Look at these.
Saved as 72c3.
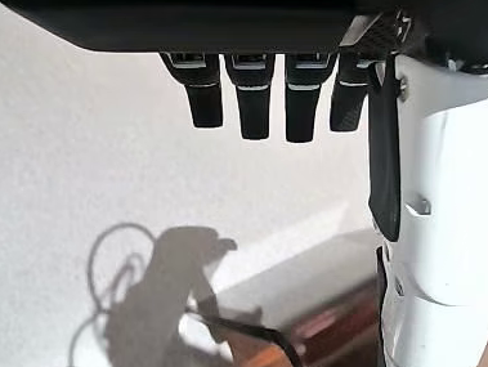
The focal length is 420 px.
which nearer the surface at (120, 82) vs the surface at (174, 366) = surface at (174, 366)
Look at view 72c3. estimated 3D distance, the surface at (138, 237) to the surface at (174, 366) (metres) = 0.174
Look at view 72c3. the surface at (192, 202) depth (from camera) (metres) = 0.631
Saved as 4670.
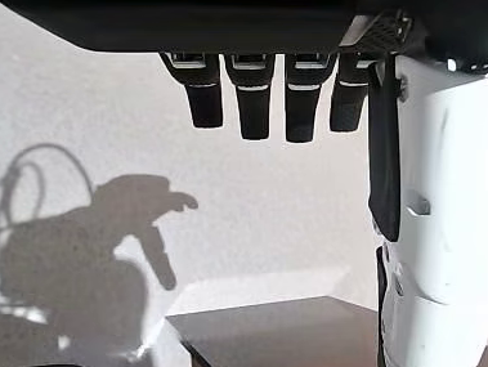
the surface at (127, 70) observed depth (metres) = 0.632
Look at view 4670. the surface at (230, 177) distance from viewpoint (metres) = 0.646
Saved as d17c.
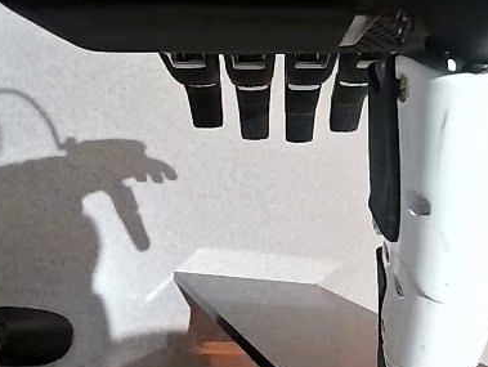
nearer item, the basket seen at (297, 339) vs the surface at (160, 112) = basket seen at (297, 339)
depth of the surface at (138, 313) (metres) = 0.596
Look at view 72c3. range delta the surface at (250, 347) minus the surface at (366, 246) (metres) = -0.090
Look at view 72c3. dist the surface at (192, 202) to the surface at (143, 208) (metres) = 0.070
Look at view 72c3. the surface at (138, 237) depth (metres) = 0.596
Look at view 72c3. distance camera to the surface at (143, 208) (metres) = 0.614
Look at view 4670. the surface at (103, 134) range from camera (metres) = 0.595
